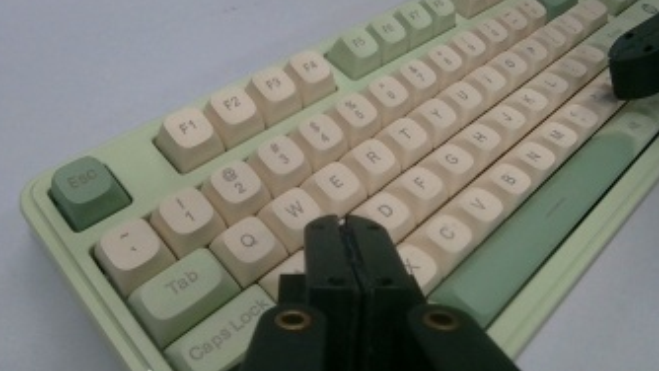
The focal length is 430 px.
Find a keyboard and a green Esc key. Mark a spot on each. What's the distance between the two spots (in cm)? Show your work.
Keyboard: at (442, 125), depth ≈ 16.8 cm
Green Esc key: at (87, 192), depth ≈ 12.8 cm
Difference in the image plane ≈ 12.4 cm
Depth difference = 16.8 − 12.8 = 4.0 cm
Distance = √(difference in the image plane² + depth difference²) = √(12.4² + 4.0²) = 13.0 cm
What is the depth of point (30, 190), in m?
0.137
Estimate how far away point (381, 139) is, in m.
0.163
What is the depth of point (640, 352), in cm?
15.3
